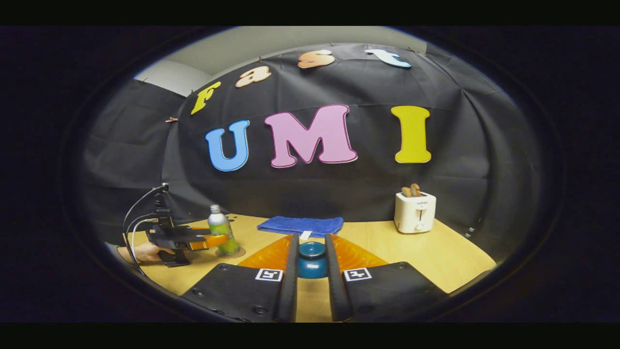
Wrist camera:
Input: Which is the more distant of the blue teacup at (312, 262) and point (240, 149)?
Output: point (240, 149)
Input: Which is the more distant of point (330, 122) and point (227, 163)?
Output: point (227, 163)
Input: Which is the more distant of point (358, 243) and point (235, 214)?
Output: point (235, 214)
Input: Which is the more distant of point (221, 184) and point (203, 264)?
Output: point (221, 184)
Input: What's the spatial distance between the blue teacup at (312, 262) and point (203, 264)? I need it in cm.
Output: 39.2
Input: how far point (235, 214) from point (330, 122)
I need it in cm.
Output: 80.4
